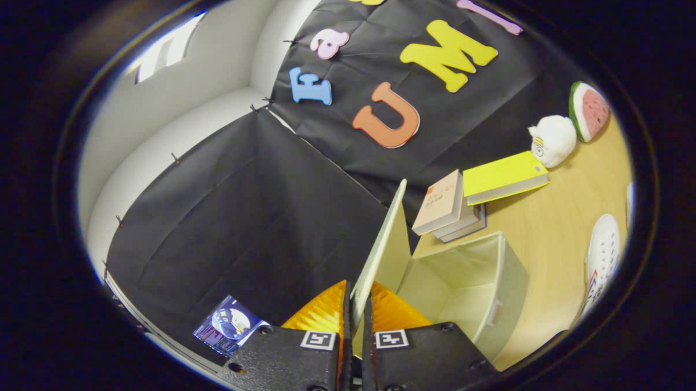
the yellow book located at (x=506, y=177) depth estimate: 395 mm
range to the storage box located at (x=467, y=289): 288 mm
the spot at pixel (x=397, y=152) distance from viewpoint: 917 mm
spatial distance the yellow book located at (x=506, y=177) to the storage box located at (x=467, y=289): 375 mm
